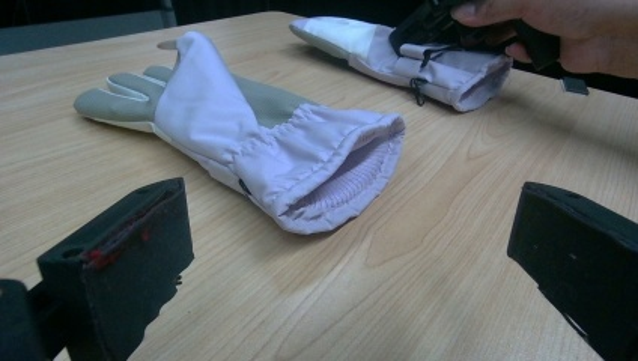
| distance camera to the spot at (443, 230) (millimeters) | 180 |
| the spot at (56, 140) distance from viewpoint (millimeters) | 235 |
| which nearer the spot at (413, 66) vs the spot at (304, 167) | spot at (304, 167) |
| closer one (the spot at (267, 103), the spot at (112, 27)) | spot at (267, 103) |
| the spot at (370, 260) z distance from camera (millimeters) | 162 |
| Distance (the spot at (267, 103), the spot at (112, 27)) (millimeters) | 1266 |
